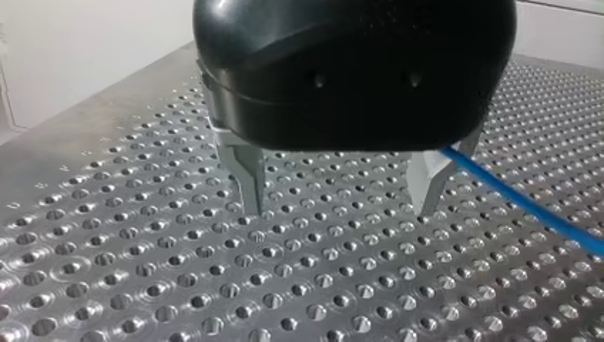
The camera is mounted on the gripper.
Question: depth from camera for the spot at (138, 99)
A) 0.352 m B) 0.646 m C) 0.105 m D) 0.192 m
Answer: A

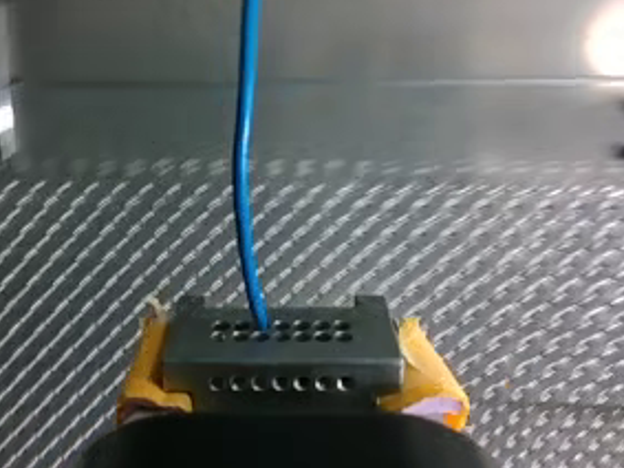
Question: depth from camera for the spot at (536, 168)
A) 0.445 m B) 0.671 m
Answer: A

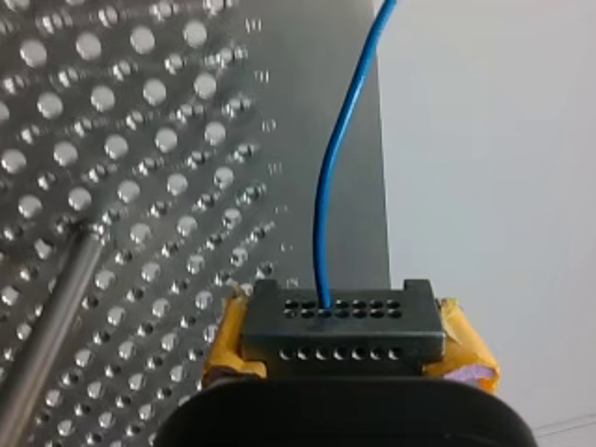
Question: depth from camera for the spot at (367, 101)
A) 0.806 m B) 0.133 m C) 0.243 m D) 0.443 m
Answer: C

